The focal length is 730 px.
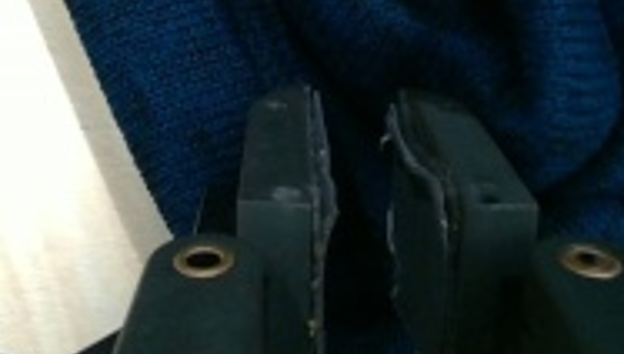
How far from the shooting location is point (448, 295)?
79mm

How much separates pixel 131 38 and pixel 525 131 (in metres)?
0.054

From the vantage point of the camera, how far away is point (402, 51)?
0.323 feet

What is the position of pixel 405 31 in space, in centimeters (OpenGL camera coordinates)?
(1.3, 2.0, -9.8)

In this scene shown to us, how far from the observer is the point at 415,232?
86mm

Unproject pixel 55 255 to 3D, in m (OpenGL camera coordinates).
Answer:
(-0.040, -0.012, -0.114)

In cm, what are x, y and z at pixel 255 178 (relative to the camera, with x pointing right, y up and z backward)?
(-0.6, 0.0, -7.9)

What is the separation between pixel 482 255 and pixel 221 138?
3.9cm

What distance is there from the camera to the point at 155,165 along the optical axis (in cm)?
9.8

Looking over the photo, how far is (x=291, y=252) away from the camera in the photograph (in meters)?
0.077

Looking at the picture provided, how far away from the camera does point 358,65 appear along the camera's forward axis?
101 millimetres

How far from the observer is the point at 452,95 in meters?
0.100

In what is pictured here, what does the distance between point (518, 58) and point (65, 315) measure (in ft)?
0.253

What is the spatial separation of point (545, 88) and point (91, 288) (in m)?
0.074

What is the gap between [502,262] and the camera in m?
0.077

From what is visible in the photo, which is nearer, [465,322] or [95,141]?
[465,322]

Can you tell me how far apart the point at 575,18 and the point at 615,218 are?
3.4cm

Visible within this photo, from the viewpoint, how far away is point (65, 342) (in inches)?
4.43

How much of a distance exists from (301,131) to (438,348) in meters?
0.029
